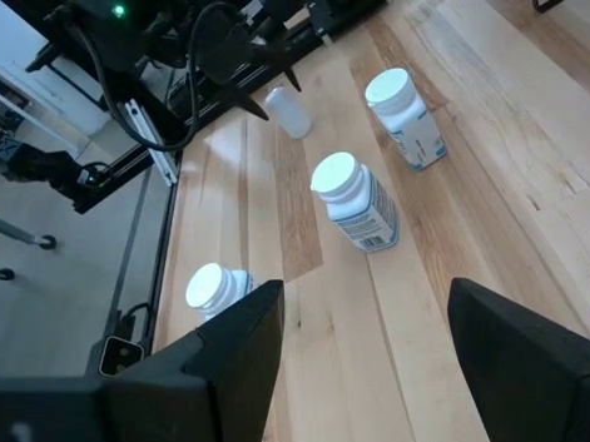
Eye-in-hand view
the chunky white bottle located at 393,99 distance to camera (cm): 33.2
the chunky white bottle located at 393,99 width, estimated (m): 0.038
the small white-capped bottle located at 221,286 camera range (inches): 12.8
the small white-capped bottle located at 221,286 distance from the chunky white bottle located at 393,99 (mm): 206
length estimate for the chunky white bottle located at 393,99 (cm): 9.3
